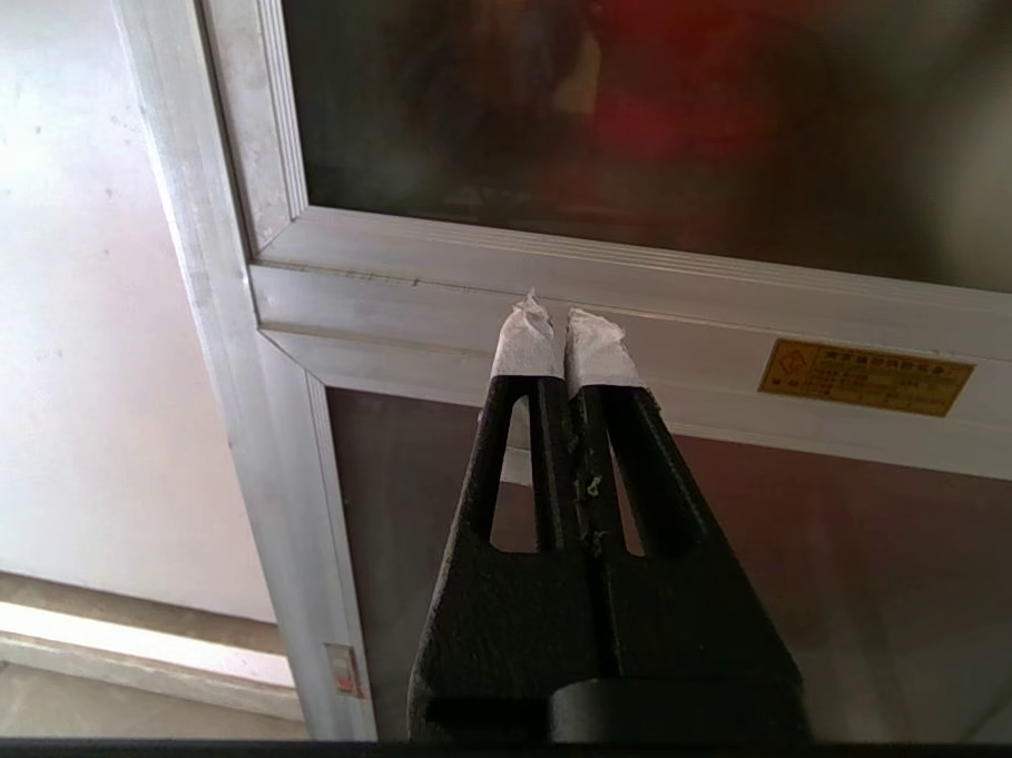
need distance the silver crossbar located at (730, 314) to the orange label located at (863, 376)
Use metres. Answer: 0.073 metres
